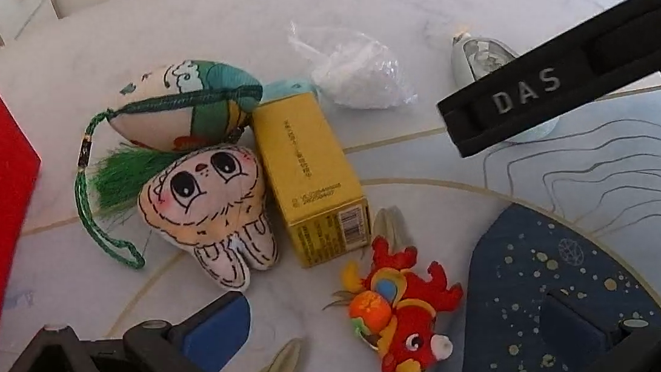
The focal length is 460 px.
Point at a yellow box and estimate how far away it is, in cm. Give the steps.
Pixel: (317, 191)
Edges: (273, 191), (348, 162)
Size in the image = sqrt((348 - 273)^2 + (191 - 162)^2) = 80 px
True size: about 3.1 cm
Depth = focal length * true size / size in the image = 460 * 3.1 / 80 = 17.8 cm
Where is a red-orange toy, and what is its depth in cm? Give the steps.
Pixel: (395, 306)
Edges: (366, 340), (442, 267)
Size in the image = sqrt((442 - 366)^2 + (340 - 267)^2) = 105 px
True size: about 3.8 cm
Depth = focal length * true size / size in the image = 460 * 3.8 / 105 = 16.6 cm
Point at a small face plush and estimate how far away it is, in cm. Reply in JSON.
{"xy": [206, 202], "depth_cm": 15.8}
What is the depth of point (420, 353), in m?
0.141
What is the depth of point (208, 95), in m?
0.165
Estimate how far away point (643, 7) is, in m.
0.094
